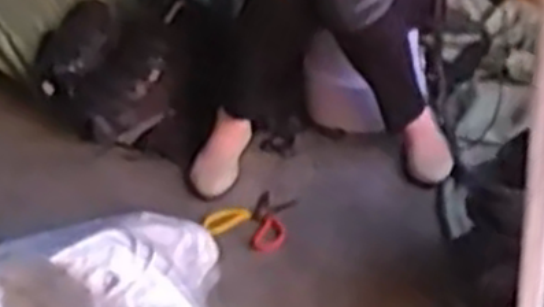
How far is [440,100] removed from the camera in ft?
6.846

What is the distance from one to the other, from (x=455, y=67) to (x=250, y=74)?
49.4 cm

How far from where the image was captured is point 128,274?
4.671 feet

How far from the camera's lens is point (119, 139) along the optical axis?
1977 mm

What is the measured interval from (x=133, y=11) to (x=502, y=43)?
0.820m

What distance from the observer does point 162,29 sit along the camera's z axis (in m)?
2.143

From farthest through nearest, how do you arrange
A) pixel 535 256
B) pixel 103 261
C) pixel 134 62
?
1. pixel 134 62
2. pixel 103 261
3. pixel 535 256

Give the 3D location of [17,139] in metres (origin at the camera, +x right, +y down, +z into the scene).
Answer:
(-0.489, -0.026, 2.059)

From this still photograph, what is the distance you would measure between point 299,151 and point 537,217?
174.5 cm

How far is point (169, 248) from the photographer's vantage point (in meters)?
1.528

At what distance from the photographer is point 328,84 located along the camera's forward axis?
2017 millimetres

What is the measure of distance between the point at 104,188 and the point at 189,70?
0.286m

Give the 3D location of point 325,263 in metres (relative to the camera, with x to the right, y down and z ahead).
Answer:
(0.090, 0.187, 1.733)

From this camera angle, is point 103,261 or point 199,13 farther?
point 199,13

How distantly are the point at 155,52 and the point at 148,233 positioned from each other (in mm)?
619

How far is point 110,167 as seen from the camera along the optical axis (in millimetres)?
2033

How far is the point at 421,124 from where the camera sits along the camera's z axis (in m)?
1.995

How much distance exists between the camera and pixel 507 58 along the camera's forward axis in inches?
89.42

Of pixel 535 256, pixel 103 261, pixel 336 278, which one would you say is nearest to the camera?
pixel 535 256

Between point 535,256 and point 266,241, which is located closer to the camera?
point 535,256

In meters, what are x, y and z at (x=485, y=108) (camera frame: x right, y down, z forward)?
(0.444, -0.094, 2.110)

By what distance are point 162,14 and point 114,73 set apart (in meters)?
0.241

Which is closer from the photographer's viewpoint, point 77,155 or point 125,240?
point 125,240
